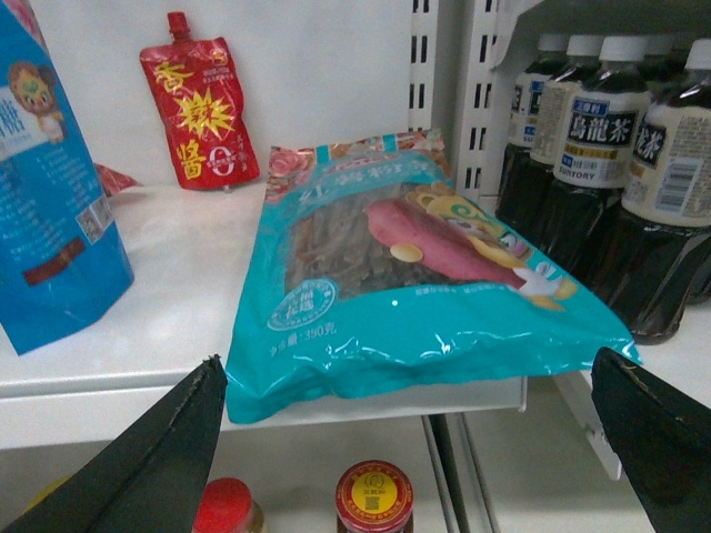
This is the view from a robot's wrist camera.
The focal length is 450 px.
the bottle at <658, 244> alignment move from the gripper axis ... Right: 19 cm, then down: 6 cm
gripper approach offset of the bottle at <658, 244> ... 20 cm
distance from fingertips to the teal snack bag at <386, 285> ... 15 cm
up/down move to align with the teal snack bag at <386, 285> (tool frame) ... Down: 6 cm
